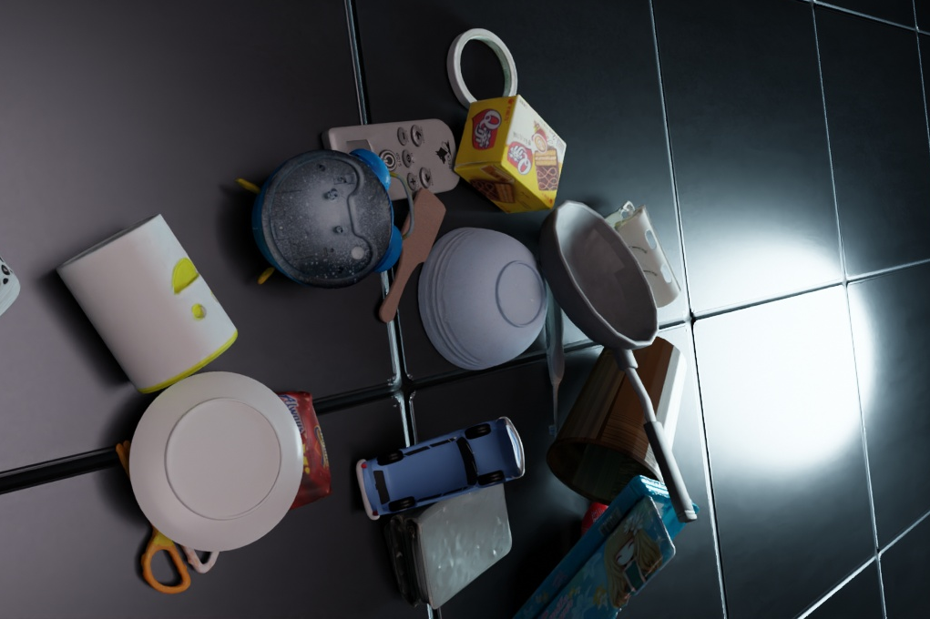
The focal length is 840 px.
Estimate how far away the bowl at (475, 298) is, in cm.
85.4
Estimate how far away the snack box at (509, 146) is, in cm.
87.9
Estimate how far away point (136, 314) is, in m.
0.568
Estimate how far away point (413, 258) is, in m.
0.805
